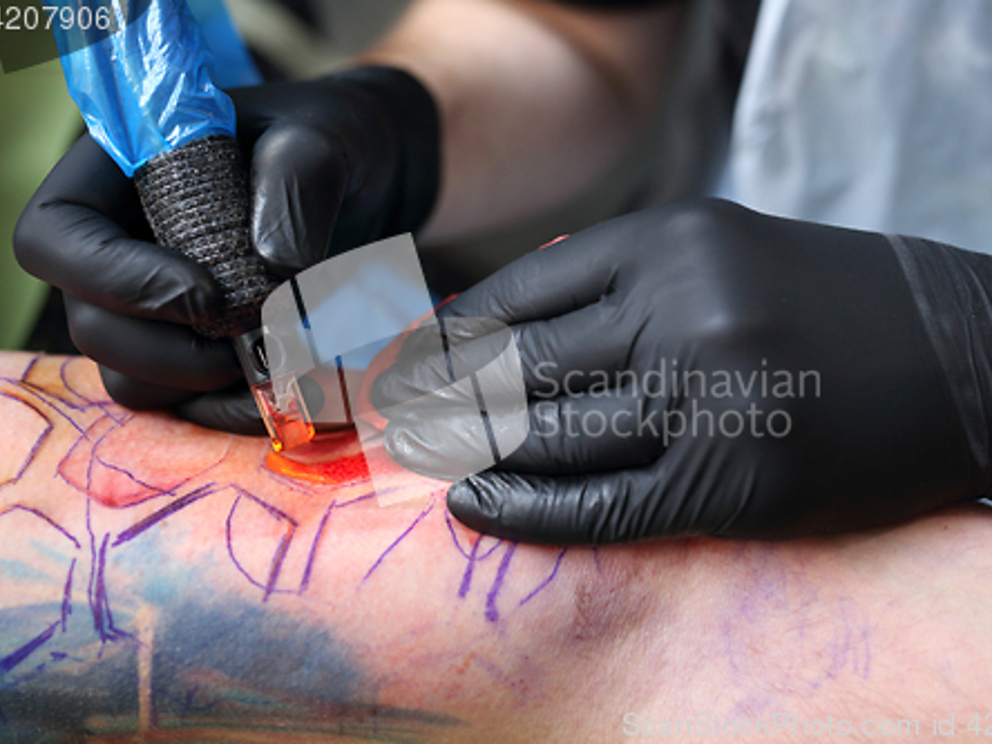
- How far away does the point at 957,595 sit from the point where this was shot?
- 20.9 centimetres
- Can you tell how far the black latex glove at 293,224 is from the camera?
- 22.4 centimetres
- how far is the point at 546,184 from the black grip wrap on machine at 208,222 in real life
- 14.5 centimetres
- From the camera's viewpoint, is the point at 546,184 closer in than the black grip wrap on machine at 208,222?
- No
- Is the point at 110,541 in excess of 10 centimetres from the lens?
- Yes
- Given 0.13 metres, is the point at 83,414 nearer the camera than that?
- No
